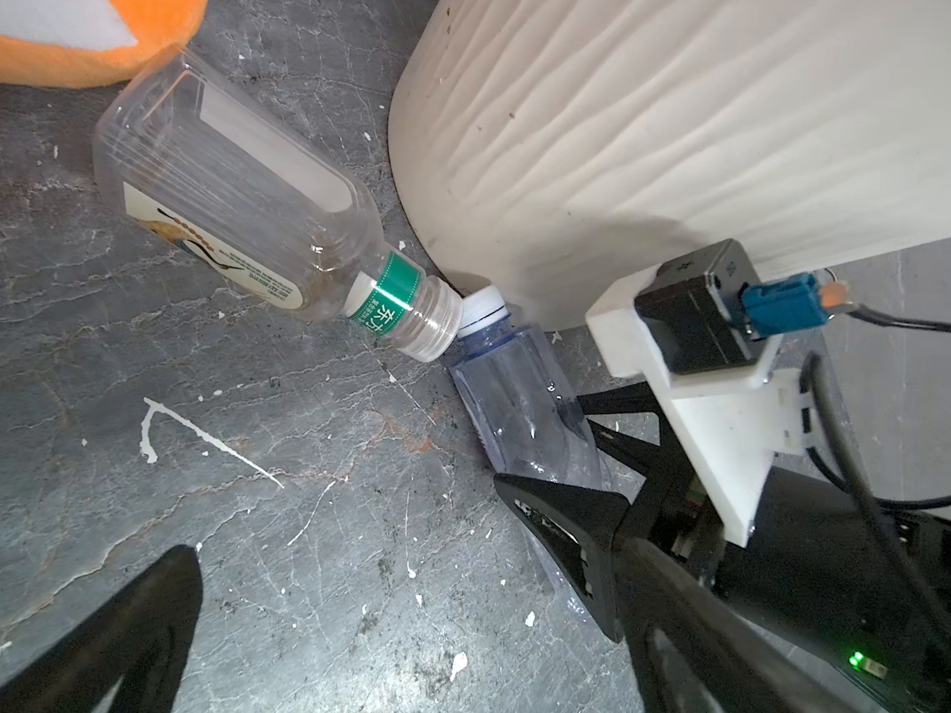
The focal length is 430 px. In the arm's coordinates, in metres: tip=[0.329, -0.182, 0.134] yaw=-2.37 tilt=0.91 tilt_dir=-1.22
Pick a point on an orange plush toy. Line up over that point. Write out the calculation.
Orange plush toy: at (56, 25)
Spot straight below the gripper: (282, 530)
Error right in the image ≈ -0.102 m
Error up in the image ≈ 0.150 m
Image right, in the arm's axes = (cos(yaw), sin(yaw)) = (cos(-2.37), sin(-2.37)) = (-0.717, -0.697)
Image up, in the arm's axes = (-sin(yaw), cos(yaw)) = (0.697, -0.717)
Move = error right × image right + error up × image up = -0.102 × (-0.717, -0.697) + 0.150 × (0.697, -0.717) = (0.178, -0.036) m
Goal = tip + move = (0.329, -0.182) + (0.178, -0.036) = (0.507, -0.218) m
Length of the move = √(0.178² + (-0.036)²) = 0.182 m
Lined up before moving (within 0.02 m)? 0.182 ≥ 0.02, so no
